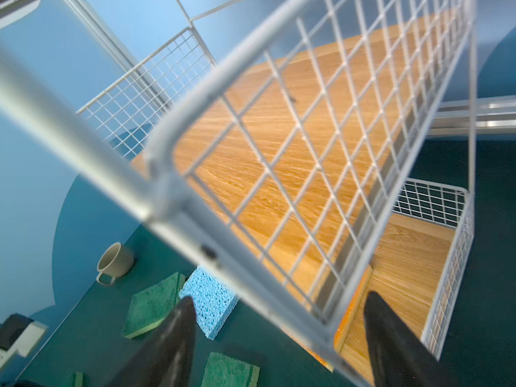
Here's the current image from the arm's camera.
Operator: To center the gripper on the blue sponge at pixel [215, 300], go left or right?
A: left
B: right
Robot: A: left
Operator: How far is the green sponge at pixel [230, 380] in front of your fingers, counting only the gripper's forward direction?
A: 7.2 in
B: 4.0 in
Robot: B: 4.0 in
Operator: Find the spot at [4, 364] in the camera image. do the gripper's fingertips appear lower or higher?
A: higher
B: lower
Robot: A: higher
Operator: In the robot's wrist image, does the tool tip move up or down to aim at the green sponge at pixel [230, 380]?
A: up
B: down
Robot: B: down
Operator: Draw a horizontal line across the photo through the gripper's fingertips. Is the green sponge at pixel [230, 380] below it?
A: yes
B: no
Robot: A: yes
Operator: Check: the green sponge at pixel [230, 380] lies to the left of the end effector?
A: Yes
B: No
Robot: A: Yes
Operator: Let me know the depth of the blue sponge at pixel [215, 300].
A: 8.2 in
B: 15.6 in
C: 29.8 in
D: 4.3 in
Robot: B: 15.6 in
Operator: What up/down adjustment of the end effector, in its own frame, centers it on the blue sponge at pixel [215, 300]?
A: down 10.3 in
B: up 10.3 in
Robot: A: down 10.3 in
